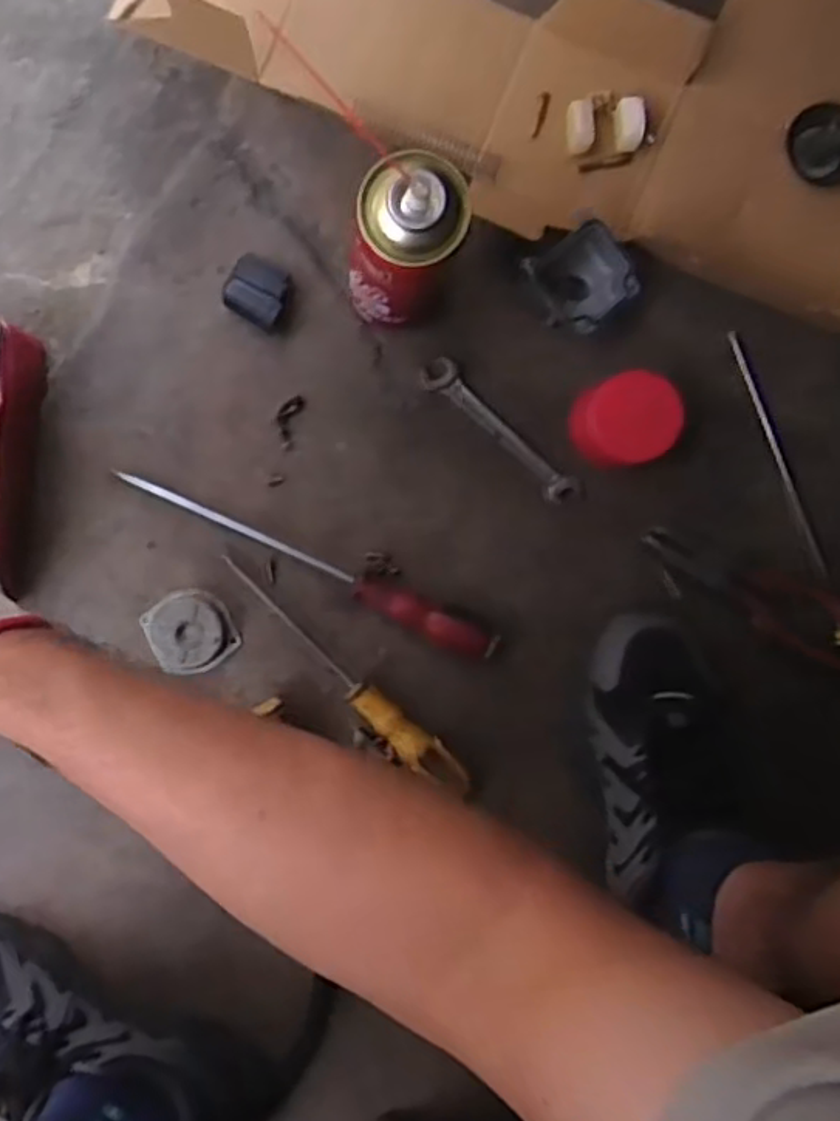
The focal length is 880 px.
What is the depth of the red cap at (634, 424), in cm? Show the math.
Edges: (567, 418), (687, 418)
Real size across the view ~ 8.4 cm
Apparent size = 687 - 567 = 120 px
Distance from the camera = focal length * real size / apparent size = 880 * 8.4 / 120 = 61.6 cm
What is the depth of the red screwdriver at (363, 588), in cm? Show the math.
Edges: (118, 470), (491, 657)
Real size across the view ~ 30.7 cm
Apparent size = sqrt((491 - 118)**2 + (657 - 470)**2) = 417 px
Distance from the camera = focal length * real size / apparent size = 880 * 30.7 / 417 = 64.8 cm
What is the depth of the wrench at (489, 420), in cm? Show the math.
Edges: (426, 363), (572, 495)
Real size across the view ~ 14.7 cm
Apparent size = sqrt((572 - 426)**2 + (495 - 363)**2) = 197 px
Distance from the camera = focal length * real size / apparent size = 880 * 14.7 / 197 = 65.7 cm
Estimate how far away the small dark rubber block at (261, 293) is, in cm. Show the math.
Edges: (228, 274), (290, 310)
Real size across the view ~ 5.1 cm
Apparent size = sqrt((290 - 228)**2 + (310 - 274)**2) = 72 px
Distance from the camera = focal length * real size / apparent size = 880 * 5.1 / 72 = 62.3 cm
